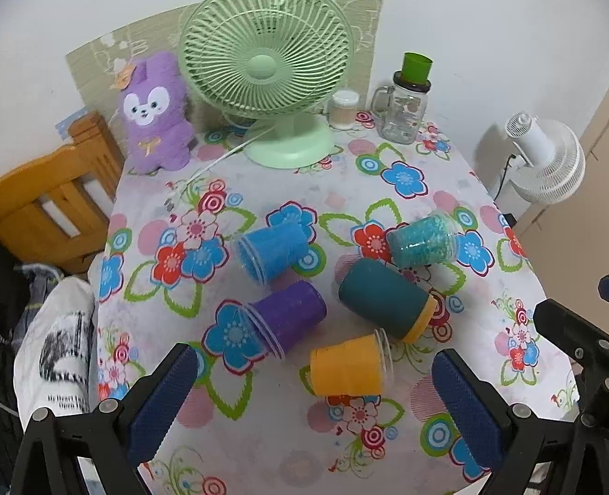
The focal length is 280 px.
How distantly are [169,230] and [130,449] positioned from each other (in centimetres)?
40.4

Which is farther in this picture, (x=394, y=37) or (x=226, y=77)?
(x=394, y=37)

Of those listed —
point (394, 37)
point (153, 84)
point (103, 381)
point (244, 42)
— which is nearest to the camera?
point (244, 42)

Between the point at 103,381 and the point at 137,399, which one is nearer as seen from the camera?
the point at 137,399

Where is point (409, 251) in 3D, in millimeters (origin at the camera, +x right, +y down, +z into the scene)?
(134, 4, 345)

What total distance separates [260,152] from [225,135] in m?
0.11

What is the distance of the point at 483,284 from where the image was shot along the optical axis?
0.36 m

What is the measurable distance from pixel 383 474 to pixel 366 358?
0.15m

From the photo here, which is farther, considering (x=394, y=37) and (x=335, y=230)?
(x=394, y=37)

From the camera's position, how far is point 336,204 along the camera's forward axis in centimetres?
43.6

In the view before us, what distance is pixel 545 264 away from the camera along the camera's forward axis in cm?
107.0

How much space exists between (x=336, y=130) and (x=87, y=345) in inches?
26.73

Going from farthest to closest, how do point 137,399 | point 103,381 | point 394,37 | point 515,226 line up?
point 515,226
point 394,37
point 103,381
point 137,399

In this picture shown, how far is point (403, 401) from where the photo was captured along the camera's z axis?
0.28 metres

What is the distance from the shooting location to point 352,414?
0.28 meters

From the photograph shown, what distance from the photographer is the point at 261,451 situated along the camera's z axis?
0.834ft

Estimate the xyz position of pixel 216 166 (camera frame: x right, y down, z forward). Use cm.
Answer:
(-16.0, -15.0, 48.6)

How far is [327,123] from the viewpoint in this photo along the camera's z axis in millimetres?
555

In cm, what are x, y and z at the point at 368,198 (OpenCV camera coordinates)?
(10.3, -8.1, 44.5)

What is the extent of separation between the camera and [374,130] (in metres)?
0.55

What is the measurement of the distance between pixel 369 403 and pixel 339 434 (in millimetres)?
51

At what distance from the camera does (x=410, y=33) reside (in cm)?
43.5

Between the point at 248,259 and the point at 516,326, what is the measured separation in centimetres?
40.1
